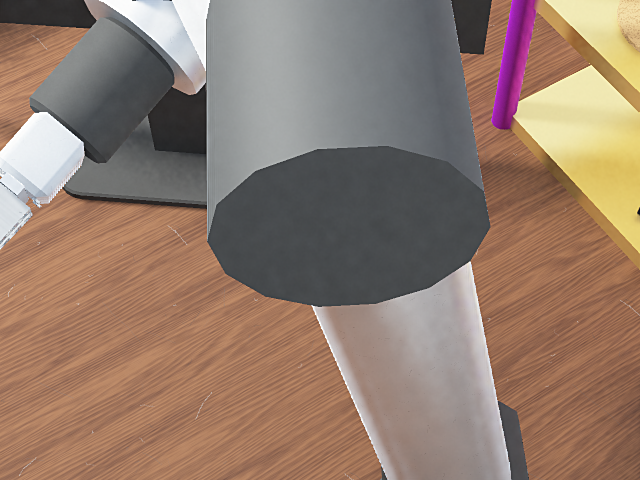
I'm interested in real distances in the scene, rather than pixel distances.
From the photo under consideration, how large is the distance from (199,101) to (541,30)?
368mm

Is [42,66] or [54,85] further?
[42,66]

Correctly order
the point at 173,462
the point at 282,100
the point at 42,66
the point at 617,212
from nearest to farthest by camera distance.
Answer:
the point at 282,100, the point at 173,462, the point at 617,212, the point at 42,66

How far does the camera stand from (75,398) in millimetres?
914

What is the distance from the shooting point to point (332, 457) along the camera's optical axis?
34.78 inches

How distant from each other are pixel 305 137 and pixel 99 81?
243 millimetres

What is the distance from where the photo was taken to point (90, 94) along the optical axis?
1.887 feet

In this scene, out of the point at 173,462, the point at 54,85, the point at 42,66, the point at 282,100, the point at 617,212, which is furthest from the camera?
the point at 42,66

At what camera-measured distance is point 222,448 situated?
0.889 metres

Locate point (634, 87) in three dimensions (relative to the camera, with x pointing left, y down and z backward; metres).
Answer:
(-0.237, -0.115, -0.864)

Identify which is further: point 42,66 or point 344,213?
point 42,66

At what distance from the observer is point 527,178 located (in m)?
1.031

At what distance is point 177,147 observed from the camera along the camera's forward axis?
1035mm

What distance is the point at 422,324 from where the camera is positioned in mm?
491

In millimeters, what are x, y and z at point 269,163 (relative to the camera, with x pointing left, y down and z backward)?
(16, -24, -365)

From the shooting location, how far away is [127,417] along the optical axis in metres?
0.905

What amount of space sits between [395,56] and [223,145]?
0.065m

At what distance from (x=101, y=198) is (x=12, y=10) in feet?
0.586

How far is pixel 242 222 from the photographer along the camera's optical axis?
0.389m

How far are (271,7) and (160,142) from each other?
643 mm

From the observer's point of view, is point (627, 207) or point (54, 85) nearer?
point (54, 85)

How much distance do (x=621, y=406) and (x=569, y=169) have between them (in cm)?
22.3

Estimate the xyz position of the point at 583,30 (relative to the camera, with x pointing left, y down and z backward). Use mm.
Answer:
(-206, -164, -897)
